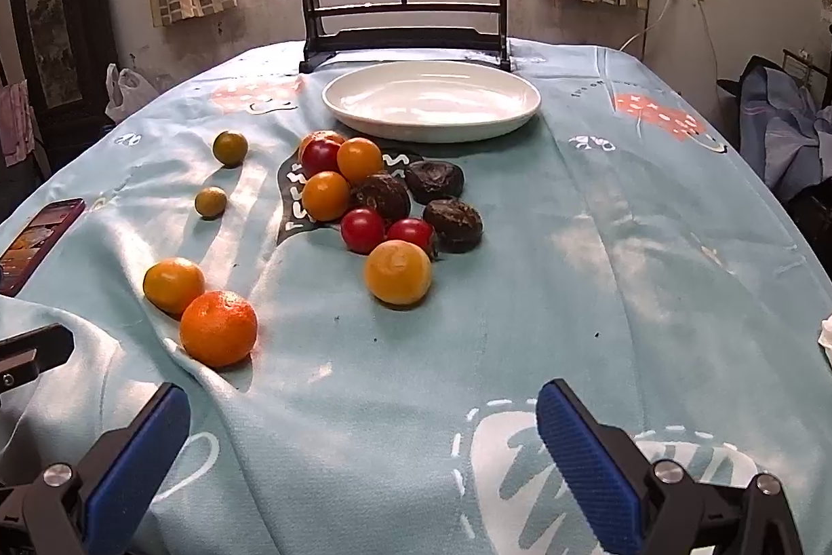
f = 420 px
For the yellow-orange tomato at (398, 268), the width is 0.039 m.
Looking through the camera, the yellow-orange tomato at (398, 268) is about 0.235 m away.
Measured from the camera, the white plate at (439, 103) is 0.484 m away.
